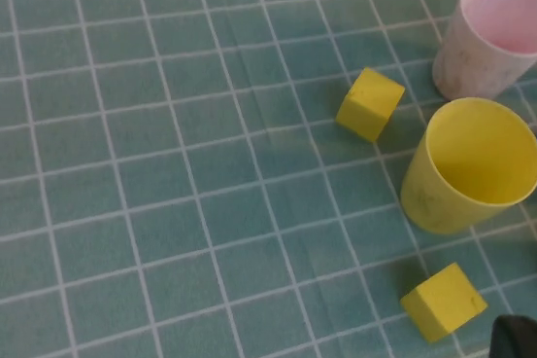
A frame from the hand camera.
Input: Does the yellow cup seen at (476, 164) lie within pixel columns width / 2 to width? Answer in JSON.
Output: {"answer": "yes"}
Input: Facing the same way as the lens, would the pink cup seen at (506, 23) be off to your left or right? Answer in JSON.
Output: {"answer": "right"}
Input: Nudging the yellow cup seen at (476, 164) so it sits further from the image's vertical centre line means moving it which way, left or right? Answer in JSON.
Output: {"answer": "right"}
